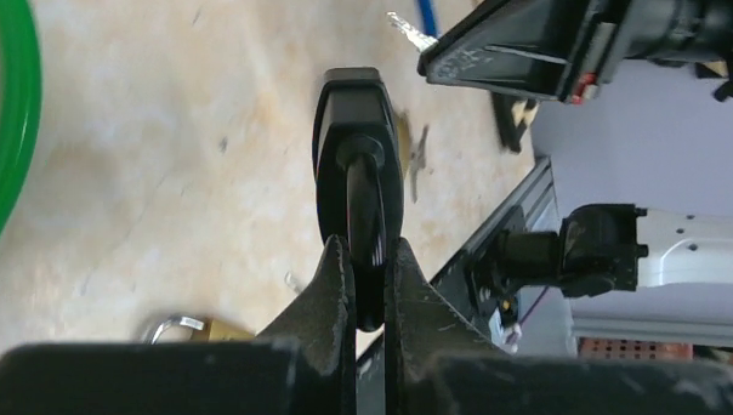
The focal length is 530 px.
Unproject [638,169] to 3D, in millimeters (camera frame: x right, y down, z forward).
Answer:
(415, -58, 788)

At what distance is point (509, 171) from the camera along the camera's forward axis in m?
0.671

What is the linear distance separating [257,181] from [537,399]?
26.6cm

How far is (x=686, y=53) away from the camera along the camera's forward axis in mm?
311

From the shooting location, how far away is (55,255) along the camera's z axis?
0.645 ft

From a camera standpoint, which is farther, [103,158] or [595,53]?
[595,53]

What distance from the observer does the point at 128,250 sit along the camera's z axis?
0.222 meters

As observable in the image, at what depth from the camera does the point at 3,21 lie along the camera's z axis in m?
0.176

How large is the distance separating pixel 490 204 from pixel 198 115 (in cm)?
41.7

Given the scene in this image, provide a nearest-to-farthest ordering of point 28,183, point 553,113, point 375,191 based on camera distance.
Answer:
point 375,191
point 28,183
point 553,113

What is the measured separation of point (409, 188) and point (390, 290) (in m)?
0.334

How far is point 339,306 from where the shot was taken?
0.306 ft

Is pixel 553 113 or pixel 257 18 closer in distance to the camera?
pixel 257 18

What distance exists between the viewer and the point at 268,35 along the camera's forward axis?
0.985 ft

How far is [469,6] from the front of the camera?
581 mm

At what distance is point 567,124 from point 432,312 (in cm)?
80.7

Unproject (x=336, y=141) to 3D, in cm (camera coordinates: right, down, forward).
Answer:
(-0.9, -2.0, 15.4)

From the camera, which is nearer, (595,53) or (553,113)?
(595,53)

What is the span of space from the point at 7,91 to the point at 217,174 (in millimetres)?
102

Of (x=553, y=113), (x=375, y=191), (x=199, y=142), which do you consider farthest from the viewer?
(x=553, y=113)

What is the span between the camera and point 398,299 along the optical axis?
0.097 m

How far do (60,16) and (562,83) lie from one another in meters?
0.251

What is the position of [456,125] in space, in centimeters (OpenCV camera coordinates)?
(9.2, -8.4, 53.0)
